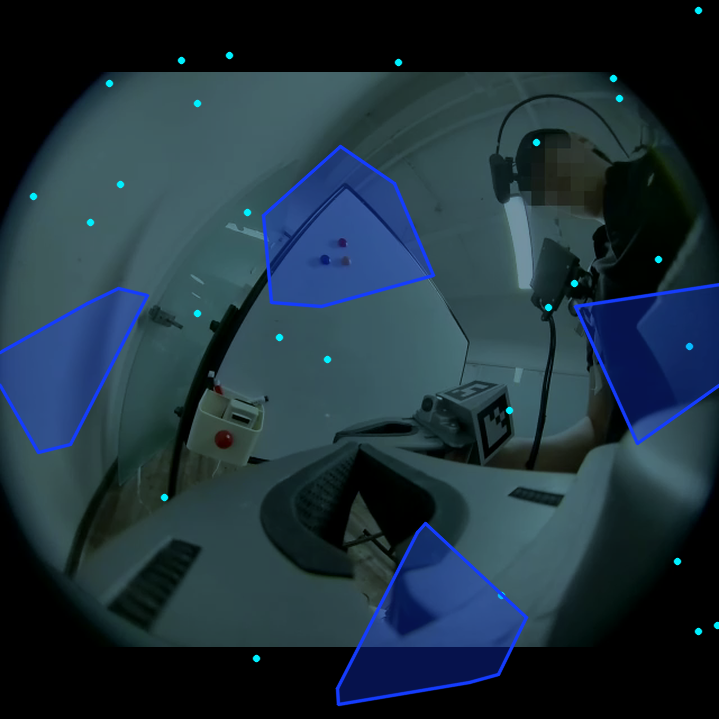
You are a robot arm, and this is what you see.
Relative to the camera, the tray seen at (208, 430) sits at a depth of 20.8 cm.
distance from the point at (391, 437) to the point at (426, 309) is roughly 68.7 cm
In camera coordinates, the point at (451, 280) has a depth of 283.3 cm.
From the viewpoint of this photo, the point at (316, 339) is 42.3 cm away.
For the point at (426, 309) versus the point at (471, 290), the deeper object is the point at (471, 290).
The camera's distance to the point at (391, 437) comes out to 15.1 cm.
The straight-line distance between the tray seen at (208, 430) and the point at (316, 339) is 30.2 cm.
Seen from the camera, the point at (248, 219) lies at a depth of 87.5 cm.
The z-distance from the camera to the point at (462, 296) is 306.7 cm.
